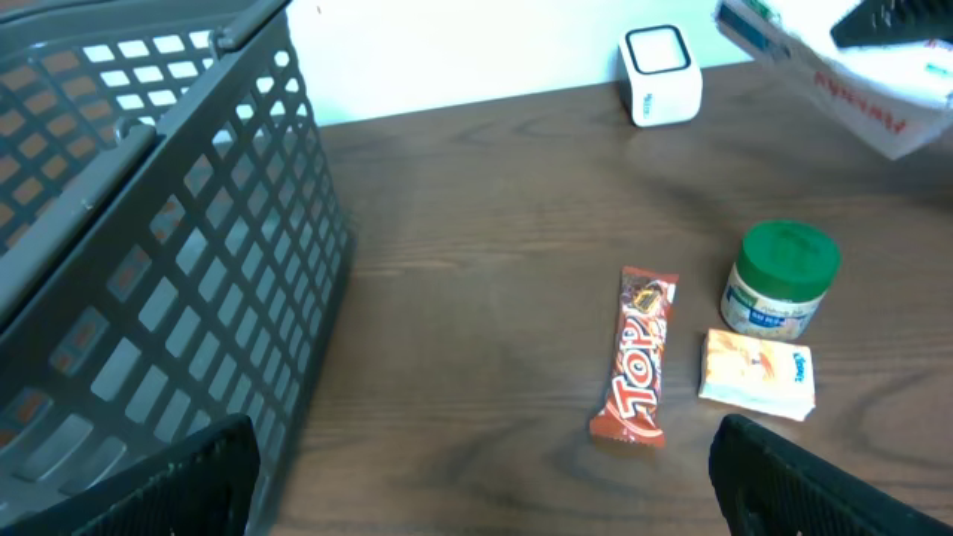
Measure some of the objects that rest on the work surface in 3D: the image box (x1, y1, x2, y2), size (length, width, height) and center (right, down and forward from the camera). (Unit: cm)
1. jar with green lid: [721, 220, 841, 341]; [6.4, 6.3, 8.5]; [24.2, 1.9, 38.9] cm
2. red chocolate bar: [590, 267, 678, 447]; [16.8, 5.1, 2.4]; [13.7, 6.6, 40.9] cm

